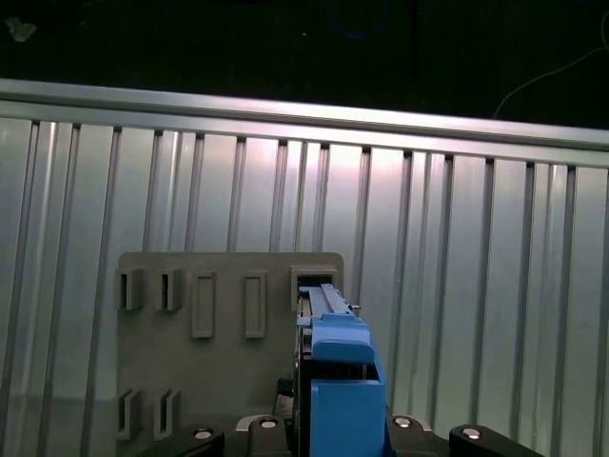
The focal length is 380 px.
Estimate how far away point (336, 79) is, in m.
1.177
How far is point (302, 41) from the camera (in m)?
1.185
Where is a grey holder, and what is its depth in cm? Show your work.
Location: (206, 332)
Edge pixels: (229, 253), (229, 429)
Apparent size = 429 - 253 = 176 px
True size ≈ 16.0 cm
Depth = focal length × true size / apparent size = 380 × 16.0 / 176 = 34.5 cm
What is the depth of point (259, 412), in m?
0.340
